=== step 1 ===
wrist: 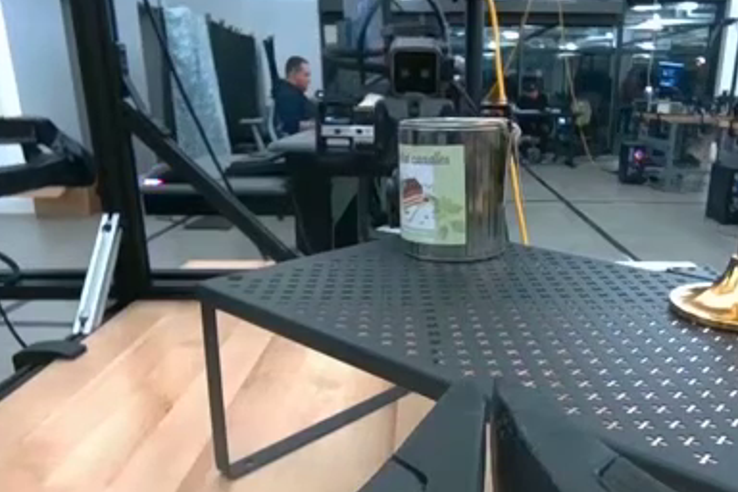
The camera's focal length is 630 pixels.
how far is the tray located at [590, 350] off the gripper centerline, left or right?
Should be 63mm to the right.
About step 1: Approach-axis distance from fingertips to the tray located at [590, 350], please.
Close to 164mm.
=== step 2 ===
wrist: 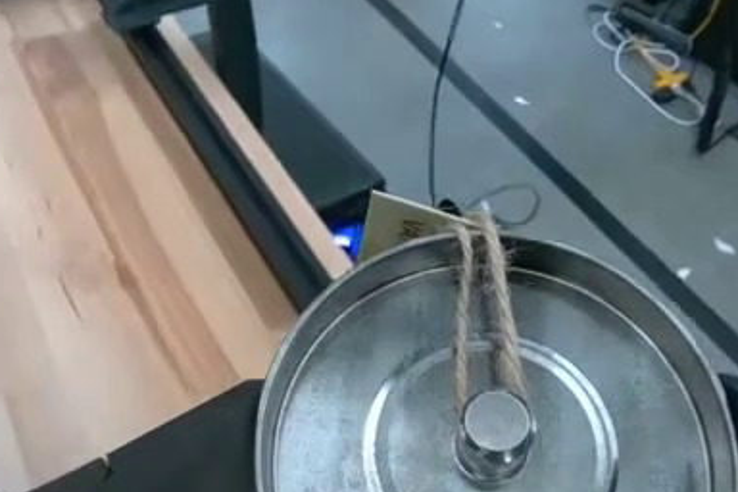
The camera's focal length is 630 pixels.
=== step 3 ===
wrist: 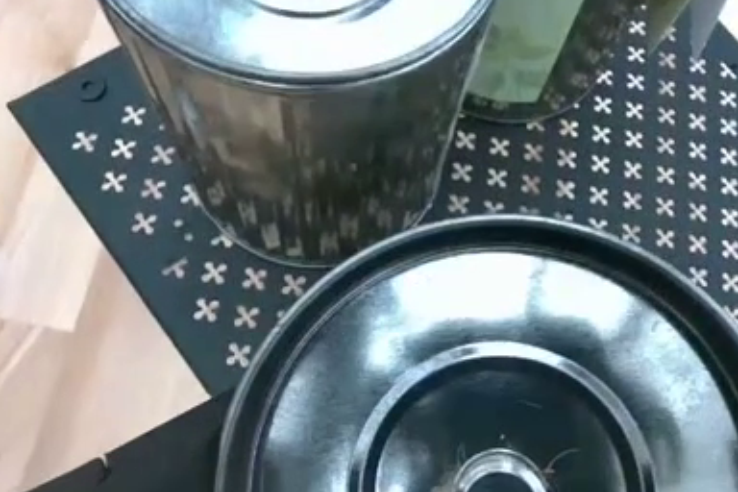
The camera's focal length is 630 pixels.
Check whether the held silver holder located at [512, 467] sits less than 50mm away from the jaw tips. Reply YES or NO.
YES
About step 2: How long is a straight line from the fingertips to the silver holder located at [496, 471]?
roughly 13mm
